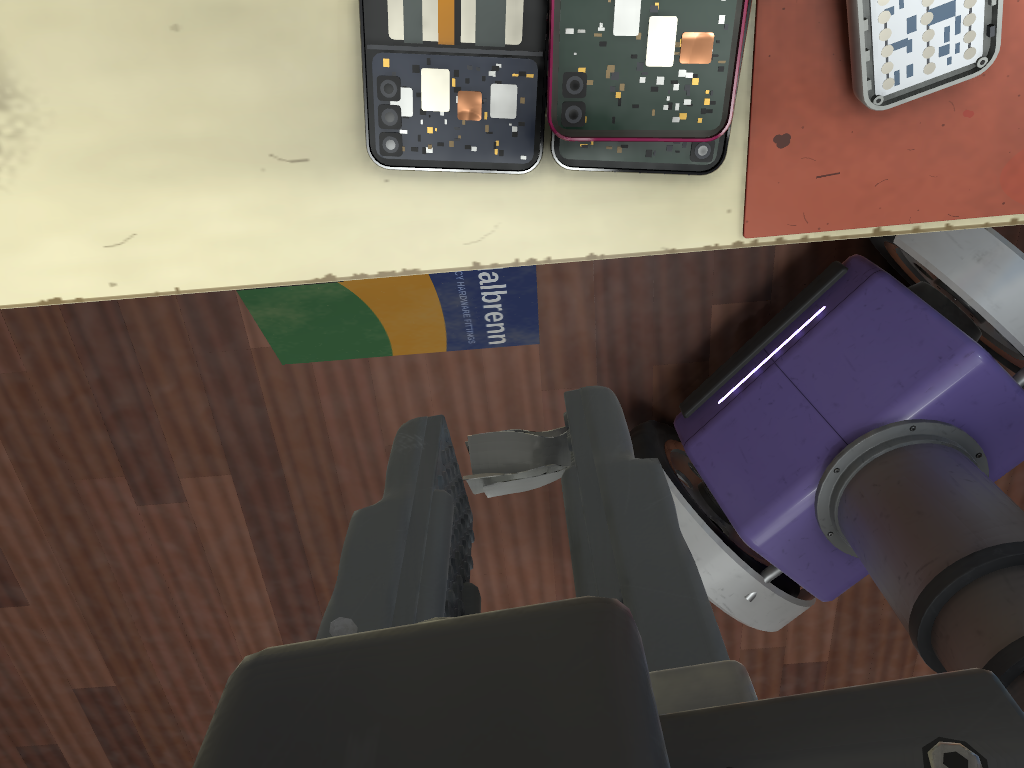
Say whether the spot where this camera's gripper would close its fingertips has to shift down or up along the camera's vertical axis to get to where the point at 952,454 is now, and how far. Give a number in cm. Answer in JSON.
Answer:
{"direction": "down", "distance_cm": 6.0}

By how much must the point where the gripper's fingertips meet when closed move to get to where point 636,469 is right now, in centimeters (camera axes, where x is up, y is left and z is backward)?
(0.2, -1.9, 3.8)

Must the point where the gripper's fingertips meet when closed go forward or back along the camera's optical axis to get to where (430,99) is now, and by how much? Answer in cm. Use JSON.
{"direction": "forward", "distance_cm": 14.3}

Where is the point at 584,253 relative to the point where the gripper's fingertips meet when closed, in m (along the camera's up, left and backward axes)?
(0.076, -0.033, -0.181)

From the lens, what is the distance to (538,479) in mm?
151

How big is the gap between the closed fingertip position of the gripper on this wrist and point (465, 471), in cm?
113.2

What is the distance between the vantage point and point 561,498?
130.8 centimetres

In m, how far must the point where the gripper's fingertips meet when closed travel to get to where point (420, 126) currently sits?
0.198

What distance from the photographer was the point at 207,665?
1.482 meters

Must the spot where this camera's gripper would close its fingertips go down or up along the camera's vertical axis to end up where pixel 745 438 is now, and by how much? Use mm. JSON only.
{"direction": "down", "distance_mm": 55}

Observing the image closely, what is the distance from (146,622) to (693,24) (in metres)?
1.511

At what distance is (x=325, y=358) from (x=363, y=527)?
29.44 inches

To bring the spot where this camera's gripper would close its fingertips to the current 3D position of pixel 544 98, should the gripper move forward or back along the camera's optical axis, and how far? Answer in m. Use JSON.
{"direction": "forward", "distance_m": 0.143}

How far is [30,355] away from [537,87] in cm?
116.2

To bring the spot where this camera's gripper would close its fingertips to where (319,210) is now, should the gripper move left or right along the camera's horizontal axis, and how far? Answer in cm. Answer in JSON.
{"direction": "left", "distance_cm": 8.7}

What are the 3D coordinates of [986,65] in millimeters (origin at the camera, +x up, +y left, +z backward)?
(126, -188, -290)

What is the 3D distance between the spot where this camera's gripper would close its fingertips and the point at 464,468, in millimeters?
1128

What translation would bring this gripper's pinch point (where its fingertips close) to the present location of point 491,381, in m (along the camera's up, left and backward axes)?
(0.020, 0.034, -1.041)

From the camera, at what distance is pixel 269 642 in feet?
4.776

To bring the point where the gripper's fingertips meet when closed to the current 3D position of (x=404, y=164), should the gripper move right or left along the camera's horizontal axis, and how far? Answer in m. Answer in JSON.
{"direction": "left", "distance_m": 0.047}
